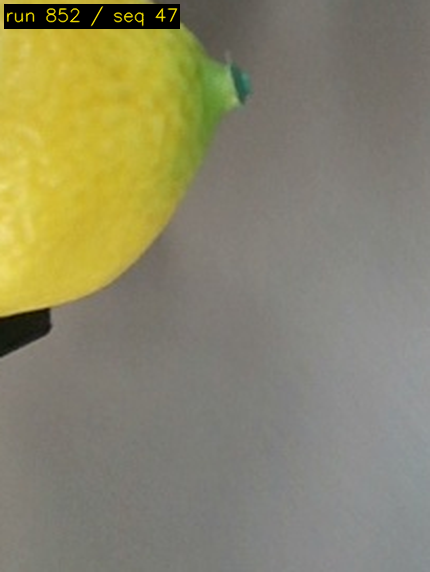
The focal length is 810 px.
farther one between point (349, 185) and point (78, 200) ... Point (349, 185).
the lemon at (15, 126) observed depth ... 11 centimetres.
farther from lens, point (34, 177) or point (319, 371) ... Point (319, 371).
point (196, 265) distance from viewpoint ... 24 centimetres.
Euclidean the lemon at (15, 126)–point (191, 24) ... 13 centimetres.
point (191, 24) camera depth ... 23 centimetres.
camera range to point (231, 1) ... 23 centimetres.
